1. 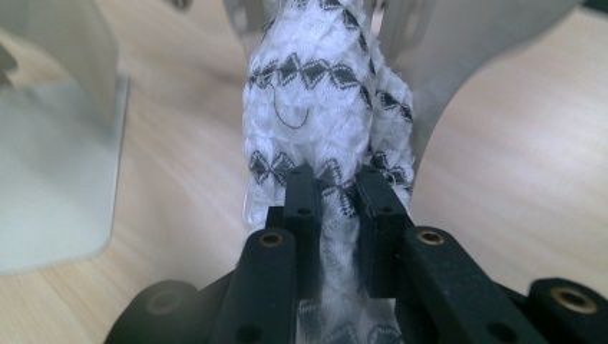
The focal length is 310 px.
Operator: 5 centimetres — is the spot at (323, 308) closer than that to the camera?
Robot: No
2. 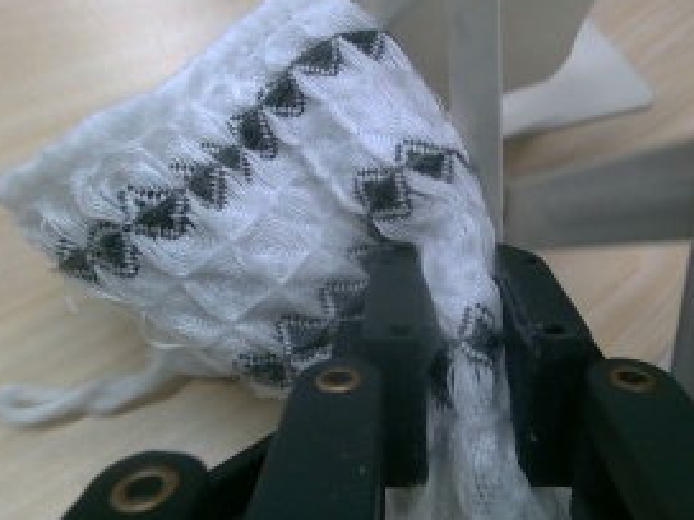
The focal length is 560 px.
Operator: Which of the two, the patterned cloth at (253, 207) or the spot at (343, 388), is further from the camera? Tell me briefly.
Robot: The patterned cloth at (253, 207) sits farther back.
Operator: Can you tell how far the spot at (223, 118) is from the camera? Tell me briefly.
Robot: The depth is 10.0 centimetres.
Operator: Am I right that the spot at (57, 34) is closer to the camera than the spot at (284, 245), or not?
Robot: No
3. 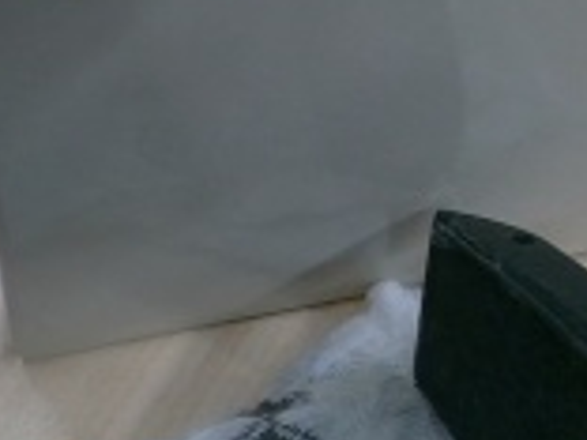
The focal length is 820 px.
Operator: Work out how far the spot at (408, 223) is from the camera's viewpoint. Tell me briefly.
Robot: I'd estimate 10.7 centimetres.
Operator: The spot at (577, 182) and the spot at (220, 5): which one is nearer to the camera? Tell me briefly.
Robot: It's the spot at (220, 5).
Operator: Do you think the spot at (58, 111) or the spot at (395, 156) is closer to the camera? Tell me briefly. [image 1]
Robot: It's the spot at (395, 156).
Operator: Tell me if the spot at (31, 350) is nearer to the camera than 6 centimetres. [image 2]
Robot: No
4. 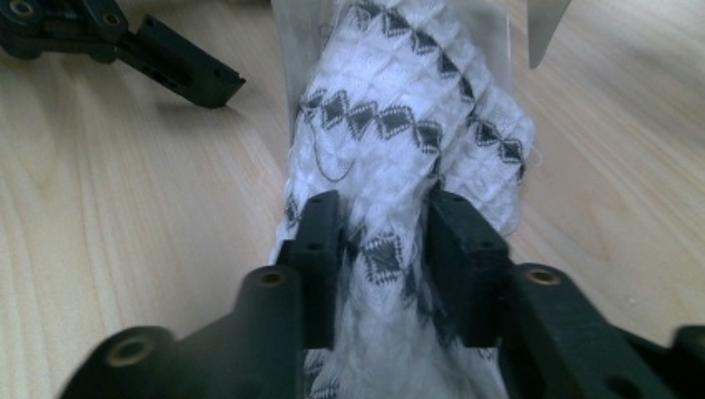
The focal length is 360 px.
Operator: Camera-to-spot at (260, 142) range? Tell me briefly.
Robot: That's 15.2 centimetres.
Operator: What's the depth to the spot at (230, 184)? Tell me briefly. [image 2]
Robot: 9.8 centimetres.
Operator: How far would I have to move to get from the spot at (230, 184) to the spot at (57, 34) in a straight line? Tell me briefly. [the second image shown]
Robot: They're about 13.9 centimetres apart.
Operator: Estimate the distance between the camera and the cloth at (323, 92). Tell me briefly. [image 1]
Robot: Depth: 9.5 centimetres.
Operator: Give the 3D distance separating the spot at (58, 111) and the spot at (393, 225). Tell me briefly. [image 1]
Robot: My estimate is 23.3 centimetres.
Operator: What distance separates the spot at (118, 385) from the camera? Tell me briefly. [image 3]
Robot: I'd estimate 11.8 centimetres.
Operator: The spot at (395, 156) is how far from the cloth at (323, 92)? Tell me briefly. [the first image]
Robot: Just about 4.2 centimetres.
